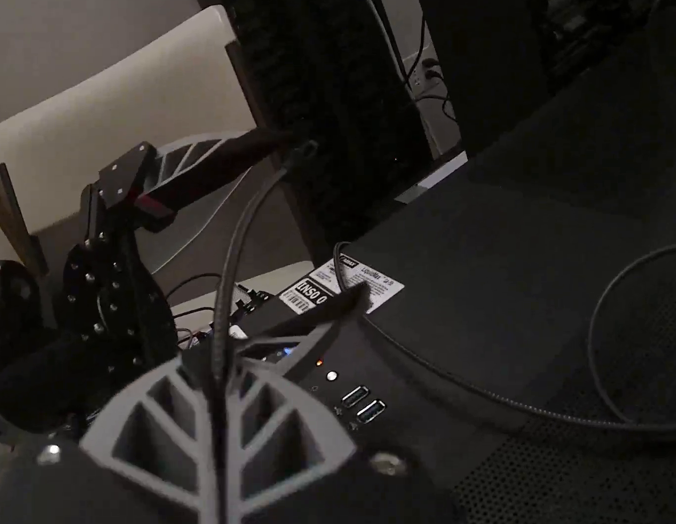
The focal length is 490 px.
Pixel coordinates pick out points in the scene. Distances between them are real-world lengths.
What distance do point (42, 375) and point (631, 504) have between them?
0.764ft

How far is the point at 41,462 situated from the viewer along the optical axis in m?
0.068

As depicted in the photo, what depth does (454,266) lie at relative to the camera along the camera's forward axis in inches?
12.27

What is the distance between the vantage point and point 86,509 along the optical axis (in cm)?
6.2

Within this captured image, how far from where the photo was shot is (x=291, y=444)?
91 millimetres

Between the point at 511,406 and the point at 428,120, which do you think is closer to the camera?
the point at 511,406

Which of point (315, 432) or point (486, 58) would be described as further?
point (486, 58)

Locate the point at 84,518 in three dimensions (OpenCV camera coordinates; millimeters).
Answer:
(-34, 37, 61)

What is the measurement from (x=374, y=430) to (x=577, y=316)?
0.112 m

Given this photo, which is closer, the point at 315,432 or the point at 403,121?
the point at 315,432

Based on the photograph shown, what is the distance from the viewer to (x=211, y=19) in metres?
0.689

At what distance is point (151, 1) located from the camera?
918 mm

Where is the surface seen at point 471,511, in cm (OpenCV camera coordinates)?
(5.2, 9.4, 18.9)

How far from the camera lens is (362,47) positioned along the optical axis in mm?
1089

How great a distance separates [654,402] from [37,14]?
108.5 centimetres

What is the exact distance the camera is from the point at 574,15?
18.91 inches

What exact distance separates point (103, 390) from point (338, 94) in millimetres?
983

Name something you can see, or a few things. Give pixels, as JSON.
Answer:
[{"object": "cable", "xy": [228, 268]}]
